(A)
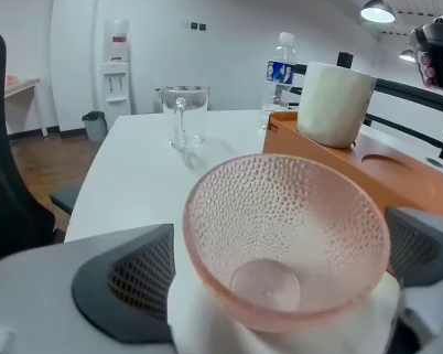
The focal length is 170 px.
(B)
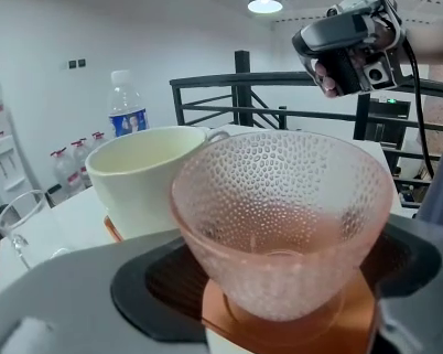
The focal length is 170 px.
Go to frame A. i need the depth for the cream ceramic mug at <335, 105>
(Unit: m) Maybe 0.13m.
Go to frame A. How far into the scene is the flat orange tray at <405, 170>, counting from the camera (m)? Around 0.11m.
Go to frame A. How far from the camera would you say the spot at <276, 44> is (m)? 2.12m, roughly.
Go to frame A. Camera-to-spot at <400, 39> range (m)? Looks like 1.78m.
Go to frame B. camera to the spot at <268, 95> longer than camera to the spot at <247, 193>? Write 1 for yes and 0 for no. 1
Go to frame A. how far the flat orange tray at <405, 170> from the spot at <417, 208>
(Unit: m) That's roughly 0.07m.
